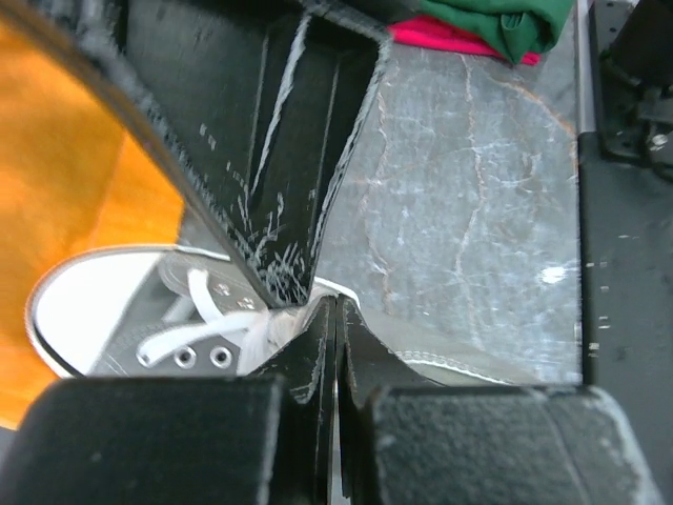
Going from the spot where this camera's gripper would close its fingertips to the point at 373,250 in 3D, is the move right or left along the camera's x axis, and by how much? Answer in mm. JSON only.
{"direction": "right", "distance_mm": 21}

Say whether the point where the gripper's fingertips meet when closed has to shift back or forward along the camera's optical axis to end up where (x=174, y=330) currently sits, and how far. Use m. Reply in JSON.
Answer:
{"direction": "forward", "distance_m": 0.022}

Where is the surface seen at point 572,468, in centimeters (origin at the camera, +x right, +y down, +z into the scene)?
(1.7, 1.6, 3.0)

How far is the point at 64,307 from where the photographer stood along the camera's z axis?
0.20 metres

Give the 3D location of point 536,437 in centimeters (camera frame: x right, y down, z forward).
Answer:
(1.5, 1.4, 3.1)

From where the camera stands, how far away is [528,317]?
0.784 ft

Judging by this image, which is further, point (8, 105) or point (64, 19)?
point (8, 105)

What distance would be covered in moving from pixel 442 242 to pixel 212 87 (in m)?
0.20

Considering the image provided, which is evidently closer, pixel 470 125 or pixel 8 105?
pixel 8 105

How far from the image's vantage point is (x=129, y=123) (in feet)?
0.30

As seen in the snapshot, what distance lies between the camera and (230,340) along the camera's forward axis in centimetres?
17.4

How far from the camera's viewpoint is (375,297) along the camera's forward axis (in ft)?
0.81

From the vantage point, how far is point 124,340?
0.596 feet

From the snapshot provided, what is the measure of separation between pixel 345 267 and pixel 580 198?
0.17 metres

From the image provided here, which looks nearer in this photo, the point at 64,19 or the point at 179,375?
the point at 64,19

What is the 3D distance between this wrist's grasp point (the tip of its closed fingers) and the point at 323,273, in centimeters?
10.5

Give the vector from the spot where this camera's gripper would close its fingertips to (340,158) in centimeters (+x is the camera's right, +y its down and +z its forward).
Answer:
(0.1, -4.5, -3.7)

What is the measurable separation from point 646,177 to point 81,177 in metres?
0.36

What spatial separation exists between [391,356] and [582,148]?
286 mm

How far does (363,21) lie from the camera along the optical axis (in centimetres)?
9.6

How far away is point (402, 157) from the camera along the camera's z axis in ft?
0.98

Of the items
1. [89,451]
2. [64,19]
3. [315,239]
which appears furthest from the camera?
[315,239]

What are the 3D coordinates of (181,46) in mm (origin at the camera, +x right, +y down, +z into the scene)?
(-35, -44, 87)

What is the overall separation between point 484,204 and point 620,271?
92mm

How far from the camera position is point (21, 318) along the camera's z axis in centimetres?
20.0

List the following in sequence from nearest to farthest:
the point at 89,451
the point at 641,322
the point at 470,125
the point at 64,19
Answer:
1. the point at 89,451
2. the point at 64,19
3. the point at 641,322
4. the point at 470,125

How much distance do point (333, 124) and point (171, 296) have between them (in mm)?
132
